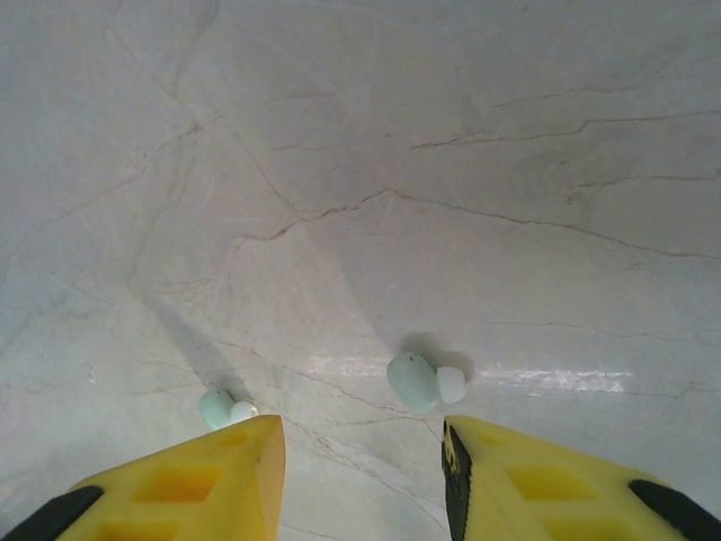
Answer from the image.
Question: How far from the camera would you say point (x=703, y=173) is? Answer in centimeters. Just the number.
Answer: 11.4

Question: What's the distance to the tabletop at (x=451, y=135) from the camera position? Answer in centimeters. Just the number.
Answer: 13.7

Question: What's the distance between the tabletop at (x=451, y=135) and point (x=703, y=173)? Answer in centimeters. Just the number.
Answer: 6.7

Question: Checking: how far is point (x=284, y=24) from point (x=368, y=173)? Answer in centimeters. Just the number.
Answer: 5.8

Question: For the log: distance between point (x=503, y=481) and point (x=415, y=301)? Answer in centimeters. Just the number.
Answer: 9.4

